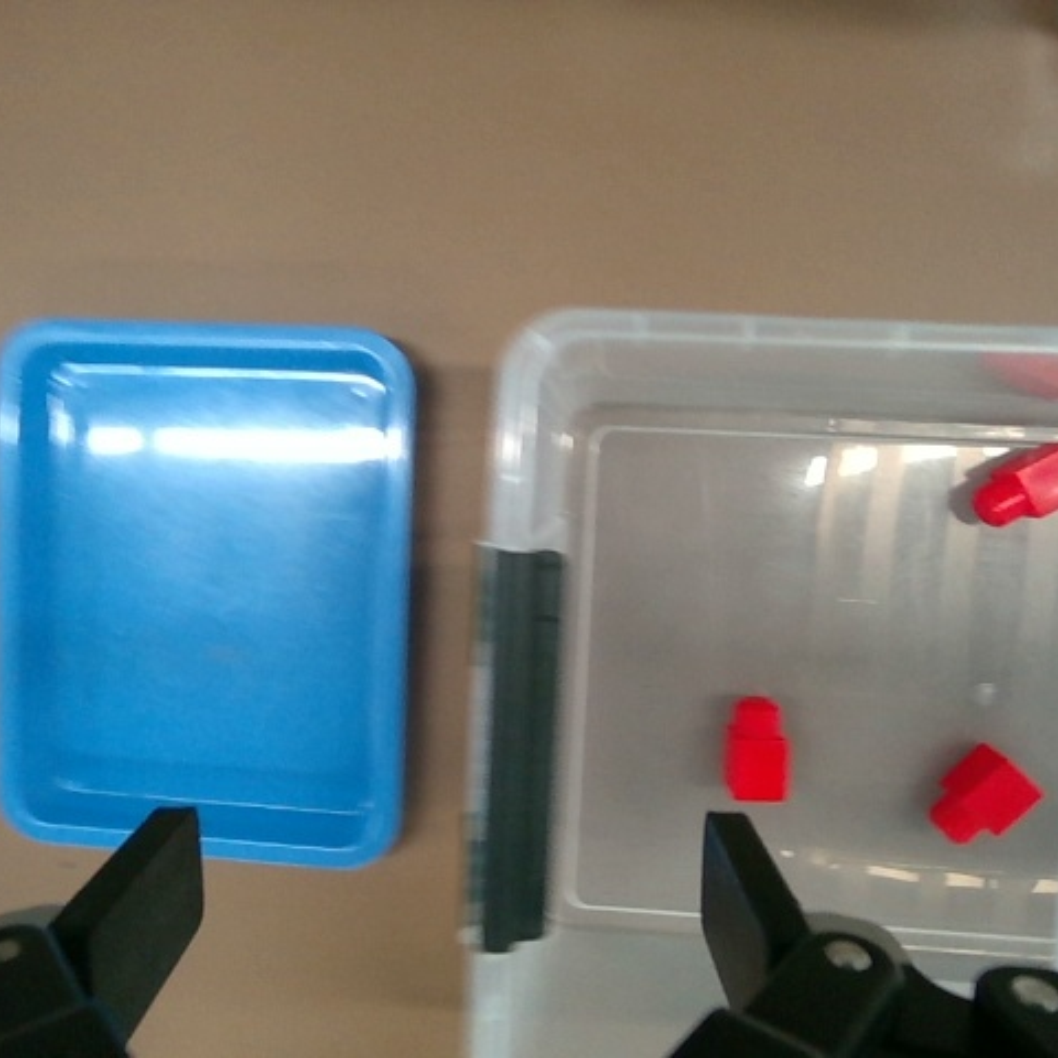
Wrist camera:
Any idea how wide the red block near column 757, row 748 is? 38 millimetres
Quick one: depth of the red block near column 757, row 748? 496 millimetres
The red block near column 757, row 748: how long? 60 millimetres
